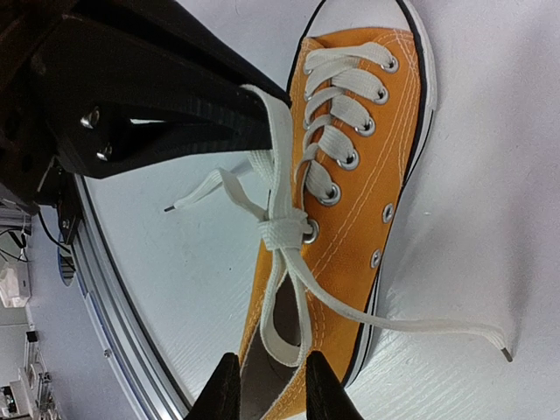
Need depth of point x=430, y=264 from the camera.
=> around 14.4 cm
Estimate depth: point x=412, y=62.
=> around 12.0 cm
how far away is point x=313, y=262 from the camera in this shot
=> around 11.2 cm
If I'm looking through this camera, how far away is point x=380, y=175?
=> around 11.8 cm
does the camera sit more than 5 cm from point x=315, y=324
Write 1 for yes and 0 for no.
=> 1
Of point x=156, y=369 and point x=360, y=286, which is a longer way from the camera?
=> point x=156, y=369
